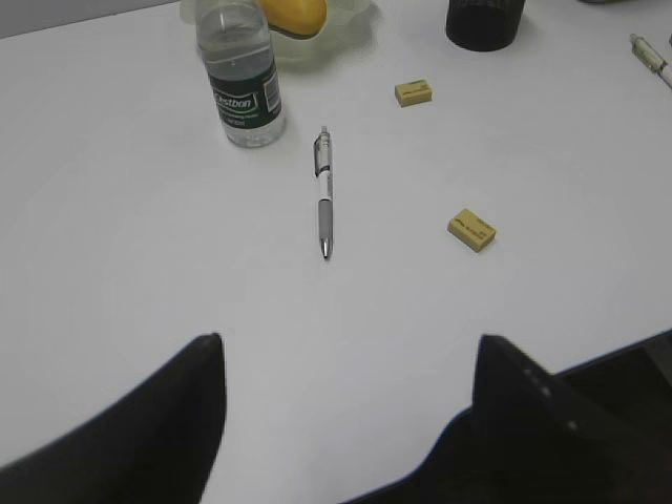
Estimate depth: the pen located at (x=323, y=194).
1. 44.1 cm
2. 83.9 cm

1

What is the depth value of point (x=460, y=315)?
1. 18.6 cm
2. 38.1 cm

2

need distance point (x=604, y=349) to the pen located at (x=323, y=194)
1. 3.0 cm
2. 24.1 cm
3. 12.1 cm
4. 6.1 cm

2

